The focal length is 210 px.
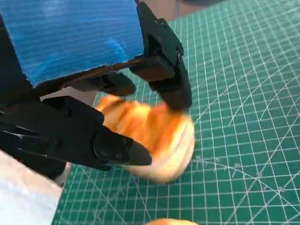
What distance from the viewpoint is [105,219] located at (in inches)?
7.03

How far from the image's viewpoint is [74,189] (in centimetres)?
21.3

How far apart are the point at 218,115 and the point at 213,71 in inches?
2.56

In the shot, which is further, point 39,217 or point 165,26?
point 39,217

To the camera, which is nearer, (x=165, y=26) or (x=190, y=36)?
(x=165, y=26)

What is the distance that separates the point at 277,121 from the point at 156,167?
107mm

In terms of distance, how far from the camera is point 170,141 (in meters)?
0.15

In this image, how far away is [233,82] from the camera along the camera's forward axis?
0.22 meters

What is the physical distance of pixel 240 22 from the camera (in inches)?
11.05

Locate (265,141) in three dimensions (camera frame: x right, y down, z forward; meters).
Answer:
(0.092, 0.023, 0.166)

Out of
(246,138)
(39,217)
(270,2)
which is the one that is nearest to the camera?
(246,138)

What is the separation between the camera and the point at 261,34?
0.25 m

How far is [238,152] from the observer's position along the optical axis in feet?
0.56

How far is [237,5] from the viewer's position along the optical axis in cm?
30.8

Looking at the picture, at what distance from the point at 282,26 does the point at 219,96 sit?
0.12m

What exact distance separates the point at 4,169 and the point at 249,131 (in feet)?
1.39

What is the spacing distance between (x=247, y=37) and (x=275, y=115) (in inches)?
4.83

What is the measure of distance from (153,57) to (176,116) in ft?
0.20

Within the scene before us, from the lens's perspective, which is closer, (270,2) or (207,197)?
(207,197)

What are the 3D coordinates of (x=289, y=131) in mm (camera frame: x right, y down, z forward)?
(109, 15, 163)

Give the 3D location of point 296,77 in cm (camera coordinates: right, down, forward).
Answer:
(13.4, -3.2, 19.2)

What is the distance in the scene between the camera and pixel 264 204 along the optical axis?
0.14m

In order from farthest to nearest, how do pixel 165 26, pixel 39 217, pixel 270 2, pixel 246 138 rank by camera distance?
pixel 39 217 > pixel 270 2 > pixel 246 138 > pixel 165 26
